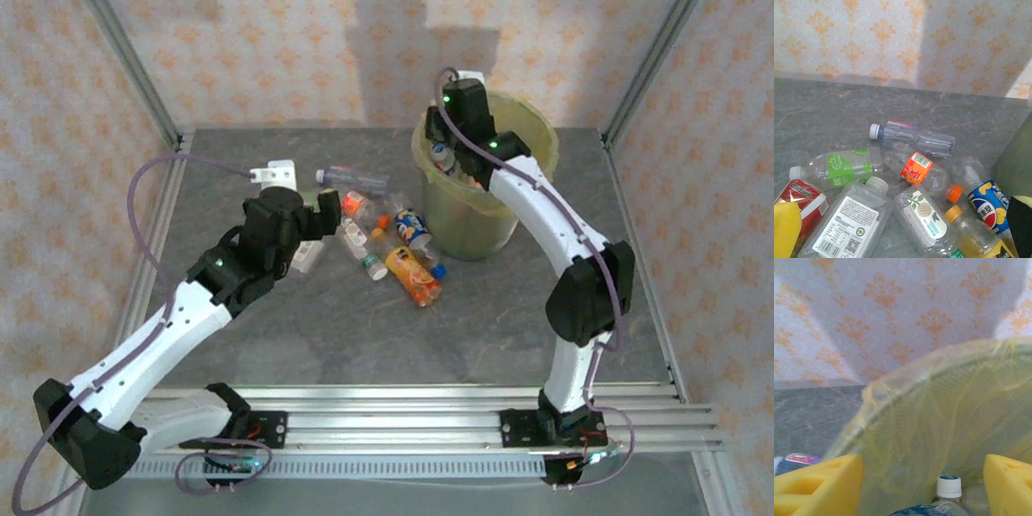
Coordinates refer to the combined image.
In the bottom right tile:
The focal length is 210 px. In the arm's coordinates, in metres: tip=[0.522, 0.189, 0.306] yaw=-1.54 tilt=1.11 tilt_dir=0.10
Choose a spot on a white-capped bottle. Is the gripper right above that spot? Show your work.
White-capped bottle: pixel (948, 489)
Spot straight below the gripper: (944, 510)
Error right in the picture ≈ 0.006 m
Error up in the picture ≈ 0.025 m
Picture right, in the arm's axes = (cos(yaw), sin(yaw)) = (cos(-1.54), sin(-1.54)) = (0.031, -1.000)
Picture up, in the arm's axes = (-sin(yaw), cos(yaw)) = (1.000, 0.031)
Move = error right × picture right + error up × picture up = 0.006 × (0.031, -1.000) + 0.025 × (1.000, 0.031) = (0.025, -0.005) m
New position = tip + move = (0.522, 0.189) + (0.025, -0.005) = (0.547, 0.184) m
Length of the move = √(0.025² + (-0.005)²) = 0.025 m
Lined up (within 0.02 m)? 0.025 ≥ 0.02, so no
